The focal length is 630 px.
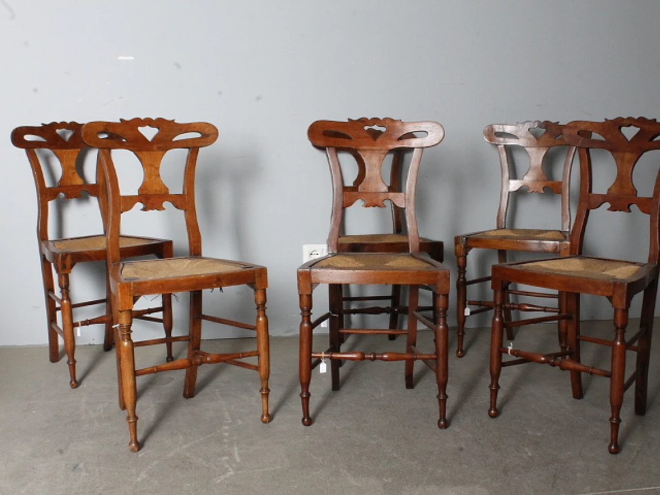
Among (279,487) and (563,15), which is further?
(563,15)

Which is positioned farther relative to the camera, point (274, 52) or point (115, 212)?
point (274, 52)

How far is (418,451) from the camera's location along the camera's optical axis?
180cm

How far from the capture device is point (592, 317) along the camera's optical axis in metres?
3.22

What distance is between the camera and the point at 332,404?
7.08ft

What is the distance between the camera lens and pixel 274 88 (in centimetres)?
290

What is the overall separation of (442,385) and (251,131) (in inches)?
60.6

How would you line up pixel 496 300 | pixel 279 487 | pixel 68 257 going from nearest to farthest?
pixel 279 487, pixel 496 300, pixel 68 257

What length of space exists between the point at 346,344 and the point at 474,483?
1.31 m

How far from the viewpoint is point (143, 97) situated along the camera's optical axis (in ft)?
9.29

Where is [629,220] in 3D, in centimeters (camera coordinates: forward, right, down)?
(319, 153, -14)

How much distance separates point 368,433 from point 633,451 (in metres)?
0.76

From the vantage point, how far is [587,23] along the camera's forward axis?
306 cm

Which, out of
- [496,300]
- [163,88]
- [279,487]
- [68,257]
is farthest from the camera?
[163,88]

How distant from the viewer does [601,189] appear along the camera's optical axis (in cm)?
317

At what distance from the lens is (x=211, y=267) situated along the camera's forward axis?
6.60 ft

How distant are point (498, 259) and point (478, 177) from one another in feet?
1.43

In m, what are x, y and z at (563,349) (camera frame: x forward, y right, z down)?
(2.18, 0.82, 0.36)

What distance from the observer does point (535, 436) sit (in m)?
1.89

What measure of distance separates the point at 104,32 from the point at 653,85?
2661mm

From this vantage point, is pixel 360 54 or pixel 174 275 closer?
pixel 174 275

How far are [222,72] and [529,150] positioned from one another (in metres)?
1.45

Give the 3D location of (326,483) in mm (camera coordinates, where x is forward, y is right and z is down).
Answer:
(1636, -9, 616)
